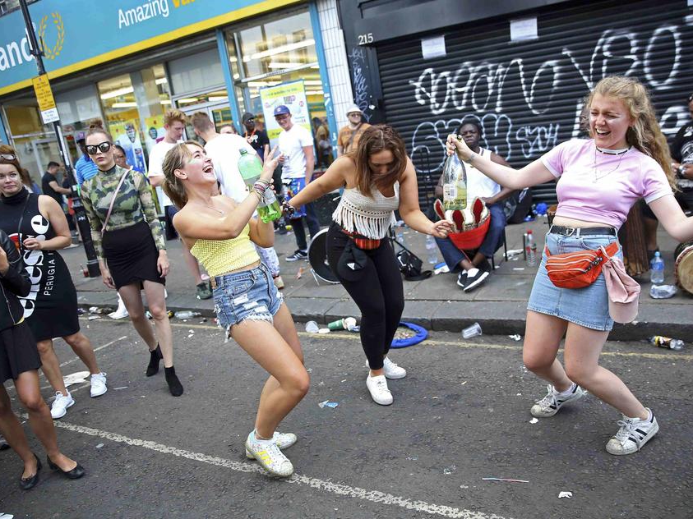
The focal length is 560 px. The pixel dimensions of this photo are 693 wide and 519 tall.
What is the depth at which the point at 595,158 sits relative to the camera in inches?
113

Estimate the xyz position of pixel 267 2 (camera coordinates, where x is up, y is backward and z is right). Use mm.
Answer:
(4737, -10256, -1448)

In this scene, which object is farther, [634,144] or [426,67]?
[426,67]

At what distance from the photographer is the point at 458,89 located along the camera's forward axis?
30.9 feet

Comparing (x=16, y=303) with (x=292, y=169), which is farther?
(x=292, y=169)

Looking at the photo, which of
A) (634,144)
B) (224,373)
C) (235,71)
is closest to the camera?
(634,144)

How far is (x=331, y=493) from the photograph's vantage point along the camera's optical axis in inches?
124

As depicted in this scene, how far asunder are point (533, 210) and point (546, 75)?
2.13 metres

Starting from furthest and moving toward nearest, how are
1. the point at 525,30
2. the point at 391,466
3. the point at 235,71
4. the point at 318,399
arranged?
the point at 235,71, the point at 525,30, the point at 318,399, the point at 391,466

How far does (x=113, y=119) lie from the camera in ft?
48.0

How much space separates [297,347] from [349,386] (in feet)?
3.56

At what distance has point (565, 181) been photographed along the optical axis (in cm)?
294

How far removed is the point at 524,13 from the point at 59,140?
8.39 m

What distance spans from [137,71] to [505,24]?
29.7ft

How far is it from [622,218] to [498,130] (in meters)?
6.80

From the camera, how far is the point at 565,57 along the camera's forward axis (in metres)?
8.50

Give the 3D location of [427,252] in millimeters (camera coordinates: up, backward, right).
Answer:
(97, -7692, 1117)

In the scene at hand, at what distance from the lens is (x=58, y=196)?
13.6 metres

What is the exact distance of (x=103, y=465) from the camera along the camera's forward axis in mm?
3837

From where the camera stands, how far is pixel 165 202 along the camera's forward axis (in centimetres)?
1112

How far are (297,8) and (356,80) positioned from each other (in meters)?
1.78

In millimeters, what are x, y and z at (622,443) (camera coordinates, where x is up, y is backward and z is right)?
(-1027, -3090, 1544)

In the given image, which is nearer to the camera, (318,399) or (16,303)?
(16,303)
